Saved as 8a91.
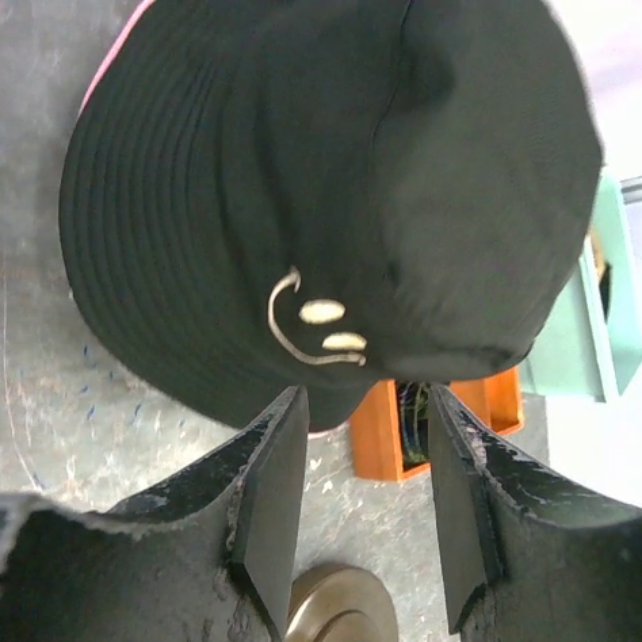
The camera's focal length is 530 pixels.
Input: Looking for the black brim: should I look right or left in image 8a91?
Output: Left.
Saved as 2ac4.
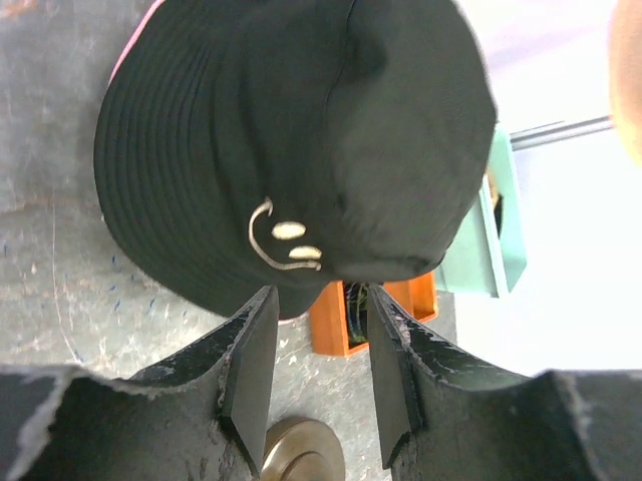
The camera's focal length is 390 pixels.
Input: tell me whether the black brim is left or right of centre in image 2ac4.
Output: Left.
